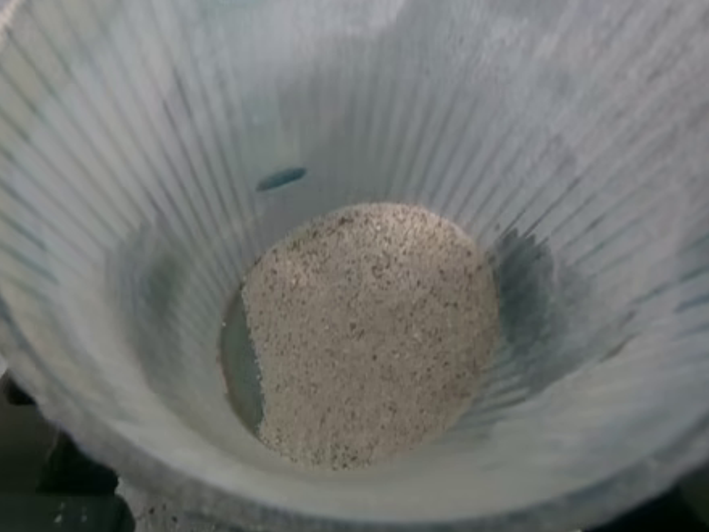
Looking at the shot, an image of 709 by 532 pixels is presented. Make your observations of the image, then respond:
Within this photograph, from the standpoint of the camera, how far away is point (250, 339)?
15.0 cm

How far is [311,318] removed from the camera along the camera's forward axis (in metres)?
0.153

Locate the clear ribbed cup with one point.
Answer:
(100, 173)

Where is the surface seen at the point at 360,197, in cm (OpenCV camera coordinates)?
(0.1, -2.1, 16.0)

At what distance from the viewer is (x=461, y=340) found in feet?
0.506

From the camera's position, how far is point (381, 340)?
0.501 ft

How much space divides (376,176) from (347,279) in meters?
0.032

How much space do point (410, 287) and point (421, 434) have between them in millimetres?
42

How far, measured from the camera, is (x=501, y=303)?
0.153 meters

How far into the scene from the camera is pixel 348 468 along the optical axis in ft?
0.448

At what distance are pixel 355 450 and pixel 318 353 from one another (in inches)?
1.11

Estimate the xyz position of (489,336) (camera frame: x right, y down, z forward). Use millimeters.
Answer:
(38, 20, 154)

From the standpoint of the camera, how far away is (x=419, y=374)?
0.150 m

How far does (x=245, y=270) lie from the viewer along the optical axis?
15.3 cm

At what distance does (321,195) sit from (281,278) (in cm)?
2.7
